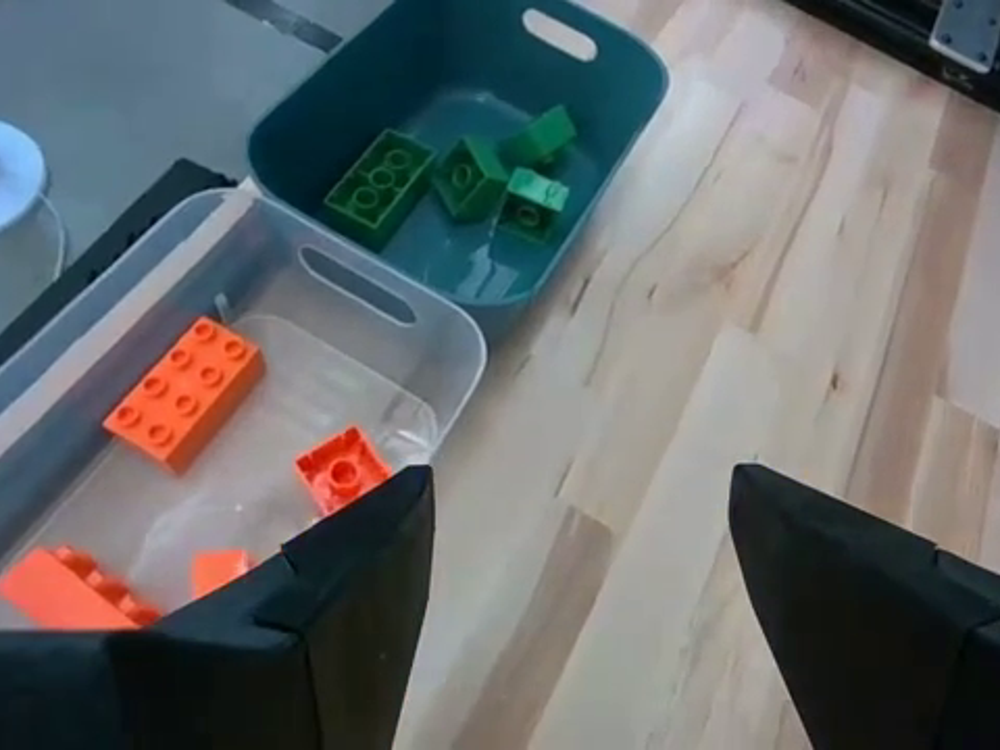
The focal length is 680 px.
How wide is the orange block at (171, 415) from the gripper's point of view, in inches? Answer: 1.5 inches
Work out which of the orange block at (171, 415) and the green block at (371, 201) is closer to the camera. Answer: the orange block
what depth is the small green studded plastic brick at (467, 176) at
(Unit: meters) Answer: 0.373 meters
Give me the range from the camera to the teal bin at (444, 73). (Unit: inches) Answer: 16.4 inches
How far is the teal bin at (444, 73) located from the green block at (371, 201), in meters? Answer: 0.112 meters
